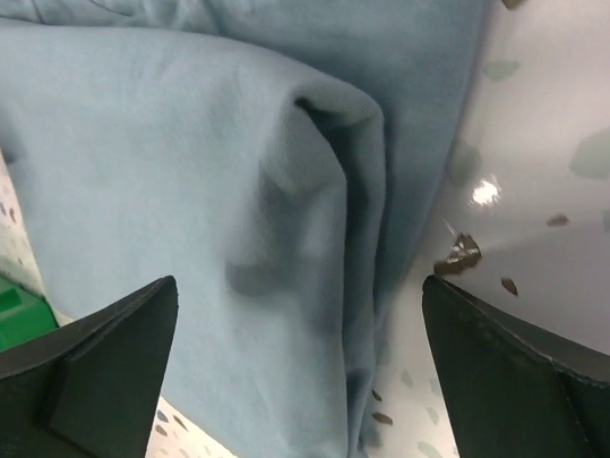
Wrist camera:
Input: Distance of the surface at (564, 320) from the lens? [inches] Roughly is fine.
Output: ~5 inches
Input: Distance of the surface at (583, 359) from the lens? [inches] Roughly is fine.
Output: ~3 inches
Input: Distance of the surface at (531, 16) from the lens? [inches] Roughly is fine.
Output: ~4 inches
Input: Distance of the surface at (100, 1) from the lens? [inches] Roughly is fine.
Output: ~8 inches
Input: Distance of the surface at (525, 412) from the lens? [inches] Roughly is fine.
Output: ~3 inches
